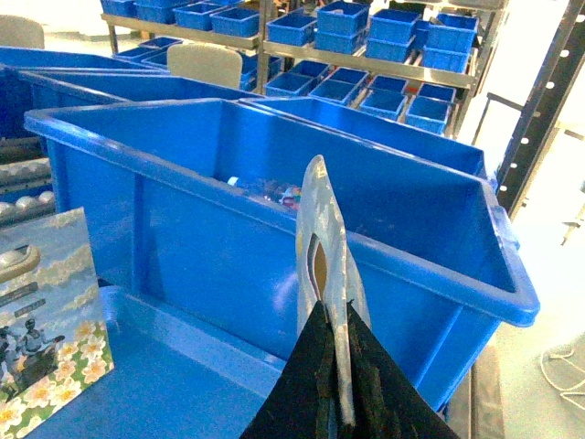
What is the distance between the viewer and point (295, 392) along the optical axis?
2.61 inches

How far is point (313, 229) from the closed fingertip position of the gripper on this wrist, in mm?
33

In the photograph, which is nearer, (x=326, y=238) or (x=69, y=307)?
(x=326, y=238)

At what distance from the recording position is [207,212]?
0.30 metres

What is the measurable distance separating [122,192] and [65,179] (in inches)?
3.16

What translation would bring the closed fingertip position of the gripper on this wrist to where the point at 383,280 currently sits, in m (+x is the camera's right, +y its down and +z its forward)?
(0.052, 0.017, 0.164)

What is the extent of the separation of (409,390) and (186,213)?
0.27 m

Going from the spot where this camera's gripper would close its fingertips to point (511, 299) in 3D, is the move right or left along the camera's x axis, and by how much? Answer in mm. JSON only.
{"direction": "right", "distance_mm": 130}

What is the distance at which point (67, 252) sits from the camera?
10.48 inches

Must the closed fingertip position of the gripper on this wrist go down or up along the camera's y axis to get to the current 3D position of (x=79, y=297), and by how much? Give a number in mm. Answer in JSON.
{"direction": "down", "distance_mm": 33}

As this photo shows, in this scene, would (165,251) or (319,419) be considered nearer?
(319,419)

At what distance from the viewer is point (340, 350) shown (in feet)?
0.26

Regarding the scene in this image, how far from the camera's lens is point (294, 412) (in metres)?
0.06

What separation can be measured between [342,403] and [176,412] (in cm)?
28.6

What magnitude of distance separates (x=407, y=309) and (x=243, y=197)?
5.85 inches

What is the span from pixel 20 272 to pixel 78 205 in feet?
0.49

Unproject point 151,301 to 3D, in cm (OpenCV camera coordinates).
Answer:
(-15.2, 7.7, 37.2)

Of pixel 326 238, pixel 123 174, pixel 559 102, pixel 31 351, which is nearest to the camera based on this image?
pixel 326 238

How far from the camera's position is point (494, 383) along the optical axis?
0.39m

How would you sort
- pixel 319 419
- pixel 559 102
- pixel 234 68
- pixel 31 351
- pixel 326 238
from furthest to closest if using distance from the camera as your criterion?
pixel 234 68
pixel 559 102
pixel 31 351
pixel 326 238
pixel 319 419

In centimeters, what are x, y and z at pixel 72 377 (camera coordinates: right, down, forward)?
(-18.3, 12.2, 29.2)

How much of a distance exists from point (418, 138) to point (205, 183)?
0.66m

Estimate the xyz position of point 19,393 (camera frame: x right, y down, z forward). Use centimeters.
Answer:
(-19.8, 11.9, 25.6)

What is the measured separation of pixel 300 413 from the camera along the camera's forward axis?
62 mm

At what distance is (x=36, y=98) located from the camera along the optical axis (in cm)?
68.4

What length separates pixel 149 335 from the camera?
372mm

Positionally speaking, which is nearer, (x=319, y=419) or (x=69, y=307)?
(x=319, y=419)
